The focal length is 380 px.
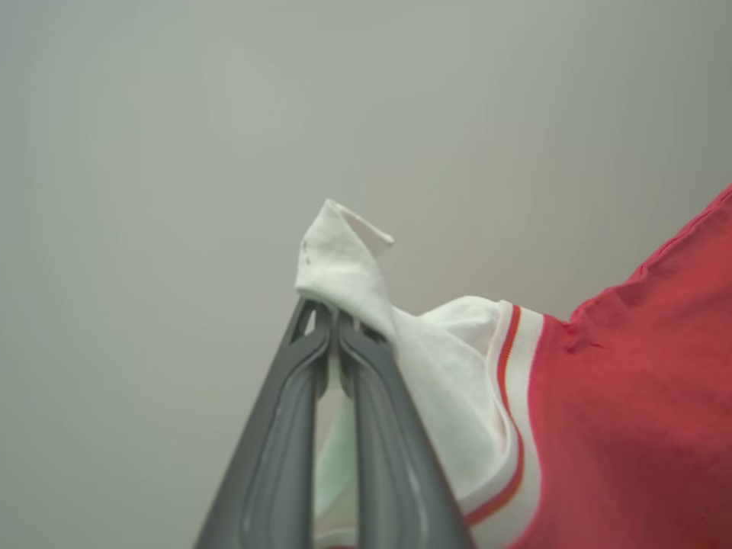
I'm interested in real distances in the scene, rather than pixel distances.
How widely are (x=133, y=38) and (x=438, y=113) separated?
297 mm

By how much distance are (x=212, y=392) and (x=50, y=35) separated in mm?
377

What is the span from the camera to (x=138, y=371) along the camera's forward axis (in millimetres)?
300

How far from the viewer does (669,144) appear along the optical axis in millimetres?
370

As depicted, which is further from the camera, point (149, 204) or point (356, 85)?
point (356, 85)

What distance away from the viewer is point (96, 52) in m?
0.311

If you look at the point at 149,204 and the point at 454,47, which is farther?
the point at 454,47

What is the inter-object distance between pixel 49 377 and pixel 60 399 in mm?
22

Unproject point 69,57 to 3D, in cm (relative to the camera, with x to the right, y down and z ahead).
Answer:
(-28.1, -20.8, 30.8)

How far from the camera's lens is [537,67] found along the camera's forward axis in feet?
1.135

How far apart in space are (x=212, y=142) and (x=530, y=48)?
0.986 feet

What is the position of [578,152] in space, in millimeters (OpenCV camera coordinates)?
(188, -110, 351)

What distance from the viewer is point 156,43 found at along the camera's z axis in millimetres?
318

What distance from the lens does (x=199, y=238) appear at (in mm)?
313

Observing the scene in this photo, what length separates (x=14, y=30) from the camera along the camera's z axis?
11.93 inches

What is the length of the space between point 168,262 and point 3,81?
24.7 cm

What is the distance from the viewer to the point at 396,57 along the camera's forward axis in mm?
339

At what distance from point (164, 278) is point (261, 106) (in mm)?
179

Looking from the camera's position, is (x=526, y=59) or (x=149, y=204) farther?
(x=526, y=59)

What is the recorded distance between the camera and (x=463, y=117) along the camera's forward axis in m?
0.343

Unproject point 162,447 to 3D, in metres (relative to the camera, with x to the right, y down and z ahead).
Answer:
(-0.178, 0.153, 0.308)
